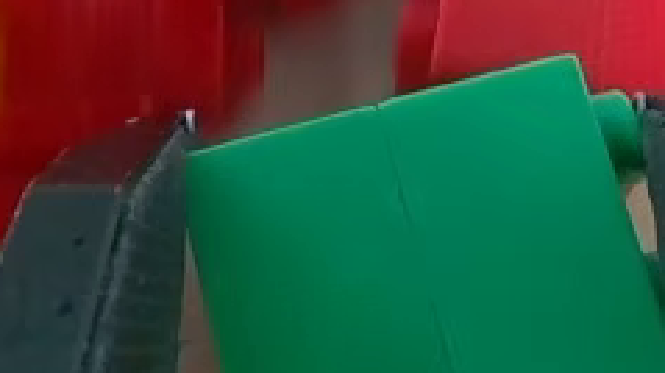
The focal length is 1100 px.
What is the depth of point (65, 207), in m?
0.07
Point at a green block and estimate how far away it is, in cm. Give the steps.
Position in the image: (424, 282)
Endpoints: (213, 336), (634, 231)
Apparent size = √((634 - 213)² + (336 - 231)²) = 434 px
Actual size ≈ 3.9 cm
Distance from the camera = focal length · actual size / apparent size = 1100 · 3.9 / 434 = 9.9 cm
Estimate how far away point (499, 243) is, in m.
0.10
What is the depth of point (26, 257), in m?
0.07
